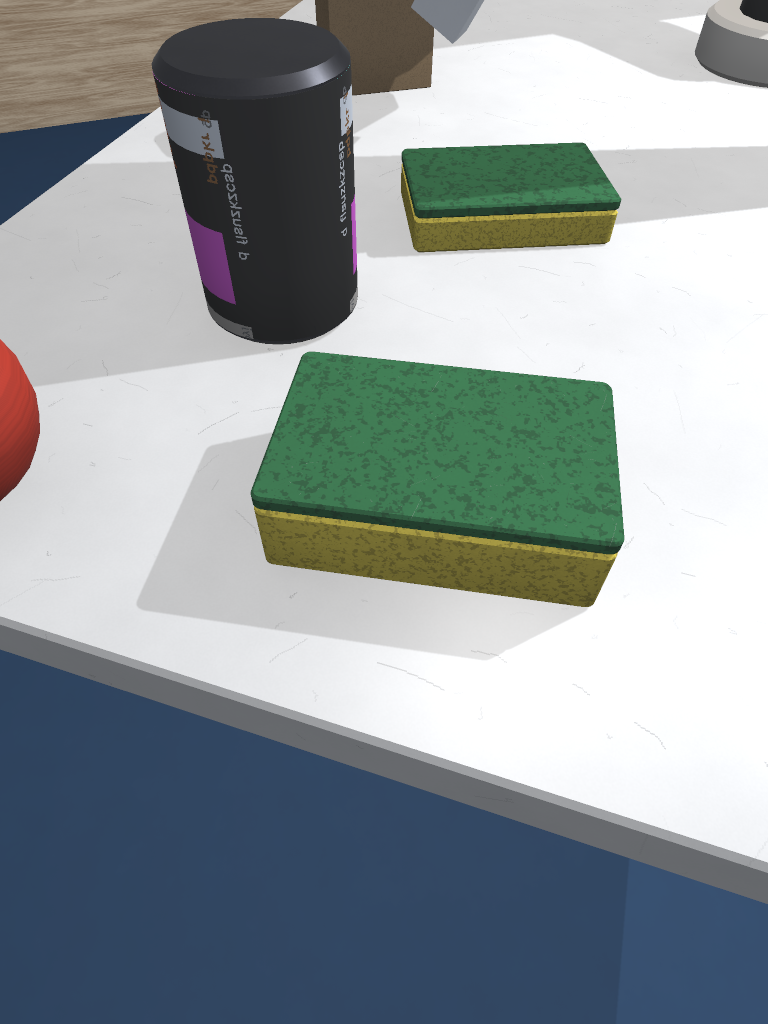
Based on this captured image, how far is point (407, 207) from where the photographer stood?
376 mm

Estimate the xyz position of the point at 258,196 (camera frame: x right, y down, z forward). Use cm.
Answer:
(-4.8, -12.0, 25.4)

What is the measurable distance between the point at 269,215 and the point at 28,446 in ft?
0.411

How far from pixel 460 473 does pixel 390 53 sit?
1.393 feet

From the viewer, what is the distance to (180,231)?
376 millimetres

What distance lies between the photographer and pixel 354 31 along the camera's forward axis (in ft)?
1.540

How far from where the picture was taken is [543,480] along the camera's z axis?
0.687 ft

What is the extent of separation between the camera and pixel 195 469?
0.262 m

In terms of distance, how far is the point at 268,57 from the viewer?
239mm

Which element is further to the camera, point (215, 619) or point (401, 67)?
point (401, 67)

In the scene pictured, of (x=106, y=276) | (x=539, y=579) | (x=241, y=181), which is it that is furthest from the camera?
(x=106, y=276)

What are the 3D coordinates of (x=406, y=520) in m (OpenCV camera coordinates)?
(0.007, 0.003, 0.201)

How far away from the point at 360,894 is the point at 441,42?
1.044 m

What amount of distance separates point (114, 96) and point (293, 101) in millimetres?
3023

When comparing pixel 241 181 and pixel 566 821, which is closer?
pixel 566 821

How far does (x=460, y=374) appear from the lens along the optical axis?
242 millimetres

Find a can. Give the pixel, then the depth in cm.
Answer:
(265, 172), 24.7 cm

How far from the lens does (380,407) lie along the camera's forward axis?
230mm
